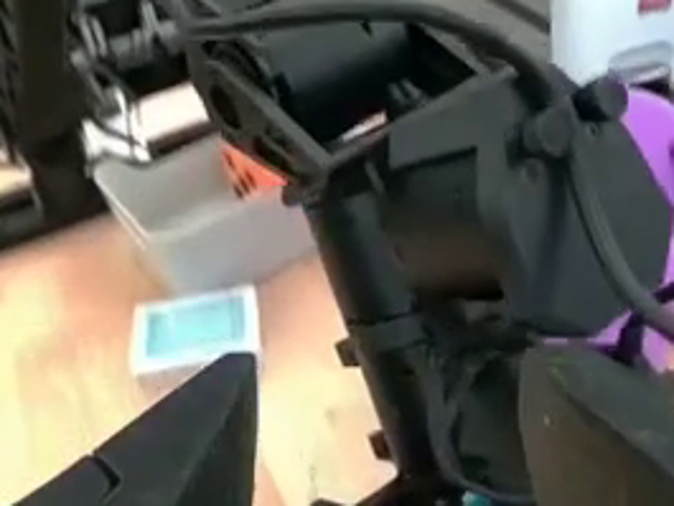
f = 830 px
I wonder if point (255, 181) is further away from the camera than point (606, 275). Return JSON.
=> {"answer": true}
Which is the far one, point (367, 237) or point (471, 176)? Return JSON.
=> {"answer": "point (367, 237)"}
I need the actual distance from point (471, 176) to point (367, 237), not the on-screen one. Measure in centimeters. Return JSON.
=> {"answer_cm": 6.1}
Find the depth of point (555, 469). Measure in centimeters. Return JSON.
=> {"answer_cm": 9.4}
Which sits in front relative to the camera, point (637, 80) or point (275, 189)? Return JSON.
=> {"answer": "point (275, 189)"}
